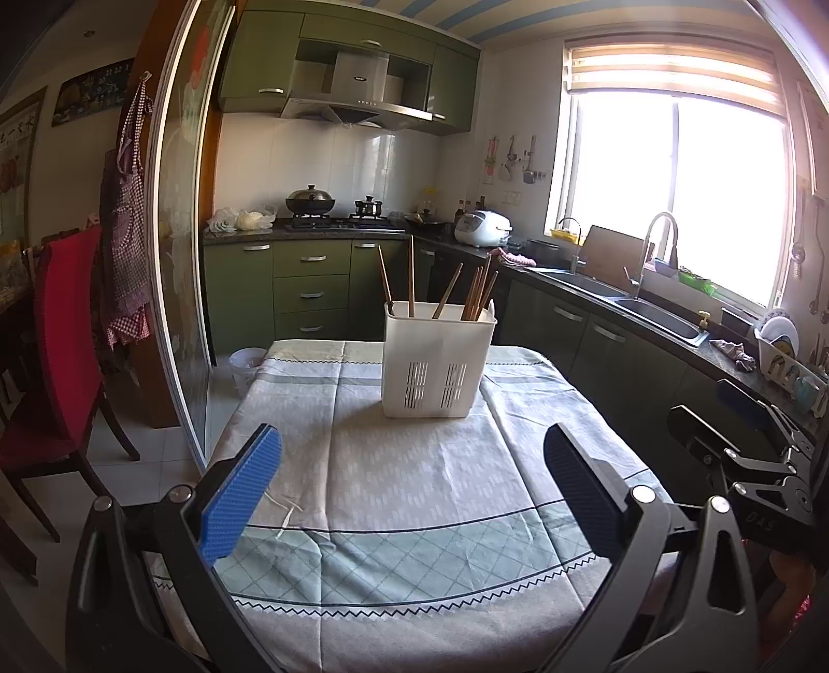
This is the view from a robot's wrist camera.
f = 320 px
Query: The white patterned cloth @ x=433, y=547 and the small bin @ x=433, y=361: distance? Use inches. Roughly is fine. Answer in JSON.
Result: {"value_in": 9}
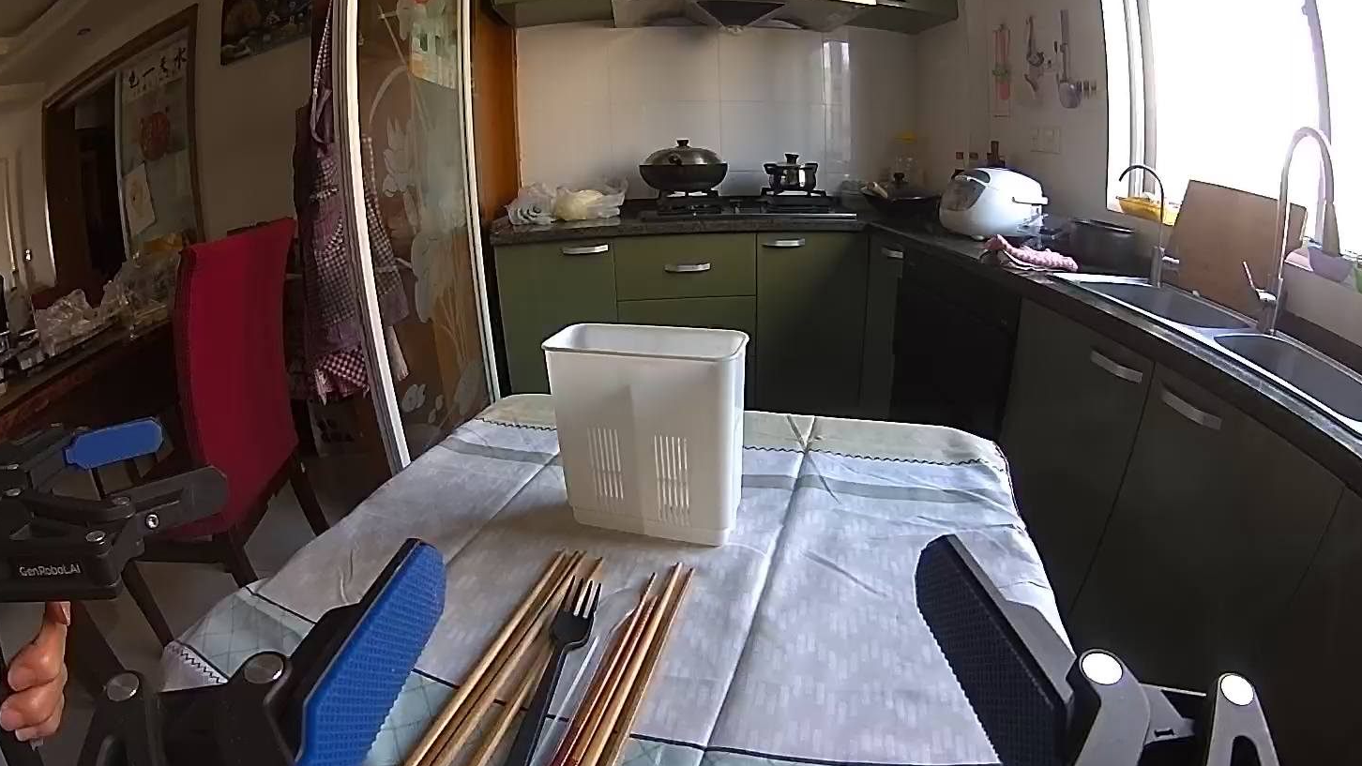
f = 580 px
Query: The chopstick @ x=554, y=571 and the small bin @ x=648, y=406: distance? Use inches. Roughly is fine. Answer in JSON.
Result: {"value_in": 6}
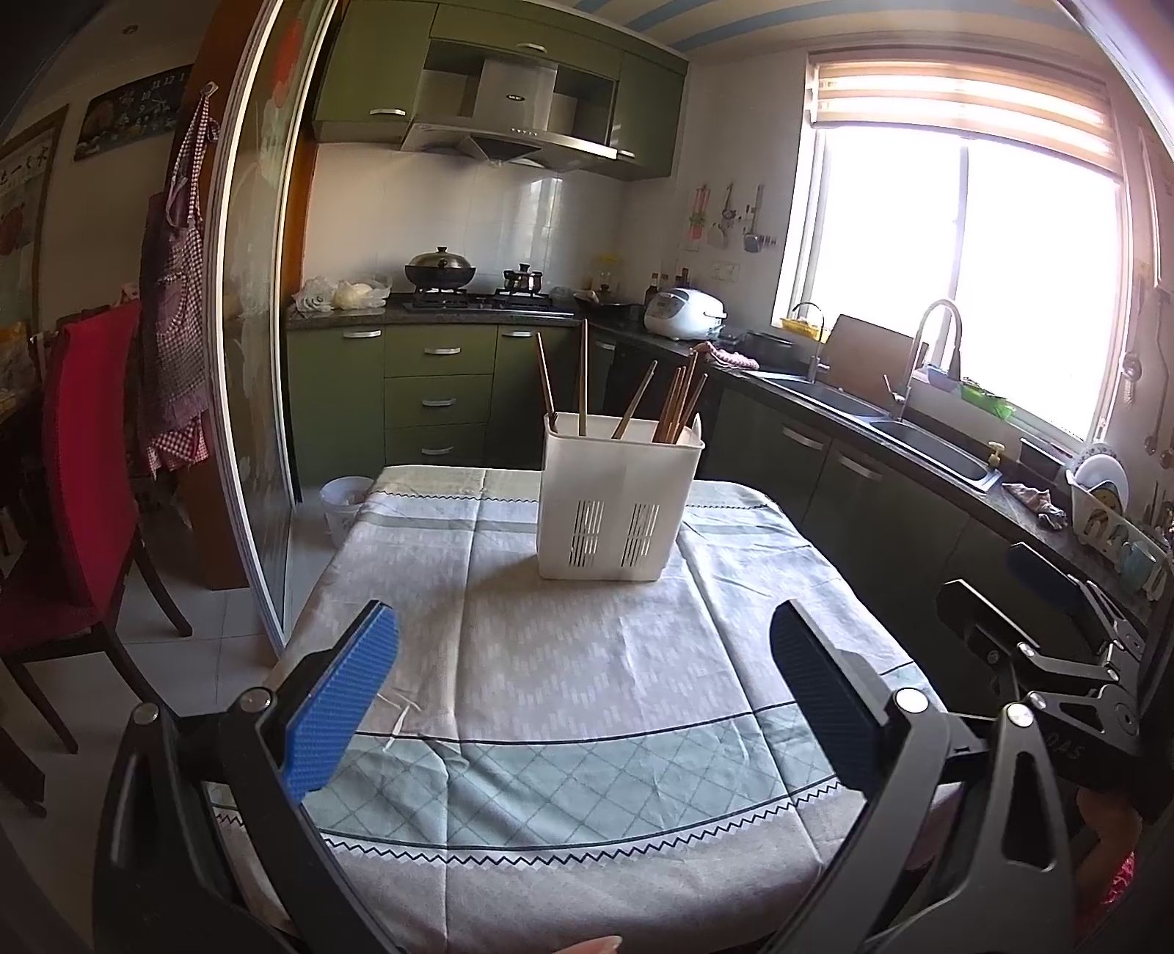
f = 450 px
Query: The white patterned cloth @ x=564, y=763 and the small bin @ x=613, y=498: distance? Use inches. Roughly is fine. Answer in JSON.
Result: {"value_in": 9}
